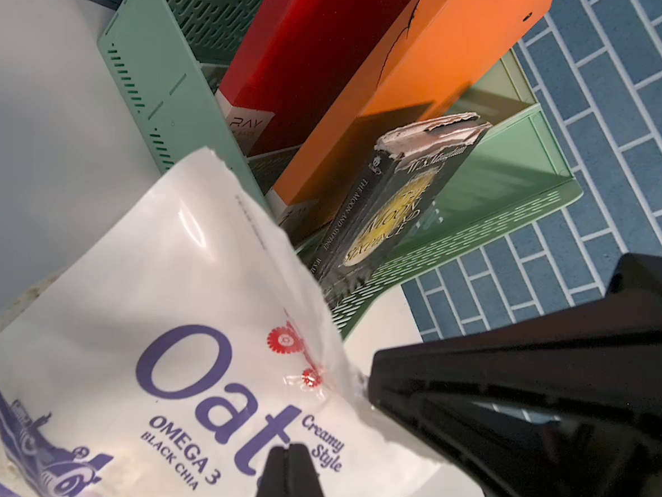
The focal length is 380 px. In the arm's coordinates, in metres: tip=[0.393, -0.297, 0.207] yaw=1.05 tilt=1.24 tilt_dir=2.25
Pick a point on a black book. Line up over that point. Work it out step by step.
Black book: pixel (418, 154)
Spot straight below the gripper: (150, 471)
Offset right in the picture ≈ 0.104 m
Offset up in the picture ≈ 0.166 m
Picture right, in the arm's axes = (cos(yaw), sin(yaw)) = (cos(1.05), sin(1.05)) = (0.498, 0.867)
Picture up, in the arm's axes = (-sin(yaw), cos(yaw)) = (-0.867, 0.498)
Move = offset right × picture right + offset up × picture up = 0.104 × (0.498, 0.867) + 0.166 × (-0.867, 0.498) = (-0.092, 0.173) m
Target = tip + move = (0.393, -0.297) + (-0.092, 0.173) = (0.301, -0.124) m
Distance to move = √((-0.092)² + 0.173²) = 0.196 m
Already lined up (within 0.02 m)? 0.196 ≥ 0.02, so no
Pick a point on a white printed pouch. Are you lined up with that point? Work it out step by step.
White printed pouch: pixel (171, 428)
Spot straight below the gripper: (150, 471)
Offset right in the picture ≈ -0.006 m, ignoring height (the point only appears right of the landing spot because of the viewpoint)
Offset up in the picture ≈ 0.010 m
Picture right, in the arm's axes = (cos(yaw), sin(yaw)) = (cos(1.05), sin(1.05)) = (0.498, 0.867)
Picture up, in the arm's axes = (-sin(yaw), cos(yaw)) = (-0.867, 0.498)
Move = offset right × picture right + offset up × picture up = -0.006 × (0.498, 0.867) + 0.010 × (-0.867, 0.498) = (-0.012, 0.000) m
Target = tip + move = (0.393, -0.297) + (-0.012, 0.000) = (0.381, -0.297) m
Distance to move = √((-0.012)² + 0.000²) = 0.012 m
Lined up (within 0.02 m)? 0.012 < 0.02, so yes
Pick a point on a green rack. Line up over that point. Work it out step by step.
Green rack: pixel (511, 180)
Spot straight below the gripper: (150, 471)
Offset right in the picture ≈ 0.323 m
Offset up in the picture ≈ 0.275 m
Picture right, in the arm's axes = (cos(yaw), sin(yaw)) = (cos(1.05), sin(1.05)) = (0.498, 0.867)
Picture up, in the arm's axes = (-sin(yaw), cos(yaw)) = (-0.867, 0.498)
Move = offset right × picture right + offset up × picture up = 0.323 × (0.498, 0.867) + 0.275 × (-0.867, 0.498) = (-0.078, 0.417) m
Target = tip + move = (0.393, -0.297) + (-0.078, 0.417) = (0.315, 0.120) m
Distance to move = √((-0.078)² + 0.417²) = 0.424 m
Already lined up (within 0.02 m)? 0.424 ≥ 0.02, so no
